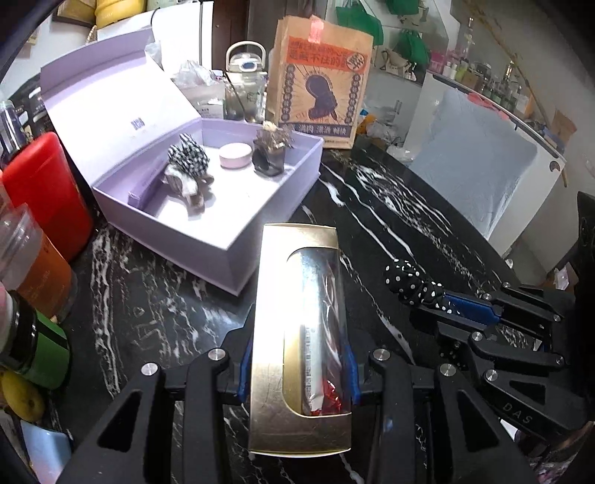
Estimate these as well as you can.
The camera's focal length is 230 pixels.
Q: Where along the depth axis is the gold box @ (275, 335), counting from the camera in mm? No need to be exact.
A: 81 mm
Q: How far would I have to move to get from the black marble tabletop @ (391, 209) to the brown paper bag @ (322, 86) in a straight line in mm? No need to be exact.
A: 225 mm
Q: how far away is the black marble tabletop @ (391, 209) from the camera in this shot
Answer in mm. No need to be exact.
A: 293 mm
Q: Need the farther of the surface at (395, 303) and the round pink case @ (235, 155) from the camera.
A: the round pink case @ (235, 155)
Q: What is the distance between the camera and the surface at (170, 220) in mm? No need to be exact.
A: 236 mm
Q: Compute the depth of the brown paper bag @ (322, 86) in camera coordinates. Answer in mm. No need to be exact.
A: 295 mm
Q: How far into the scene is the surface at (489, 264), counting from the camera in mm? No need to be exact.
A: 248 mm
